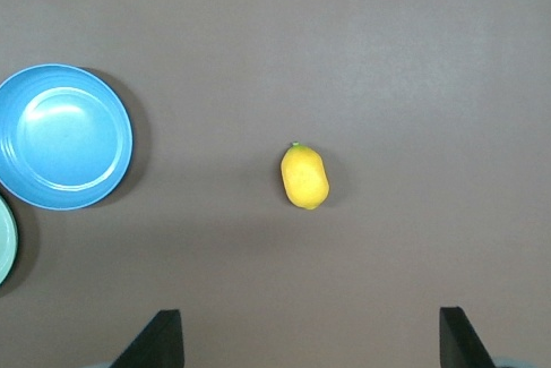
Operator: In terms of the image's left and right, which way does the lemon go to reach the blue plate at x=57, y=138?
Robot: left
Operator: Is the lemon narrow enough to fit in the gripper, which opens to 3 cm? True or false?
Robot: false
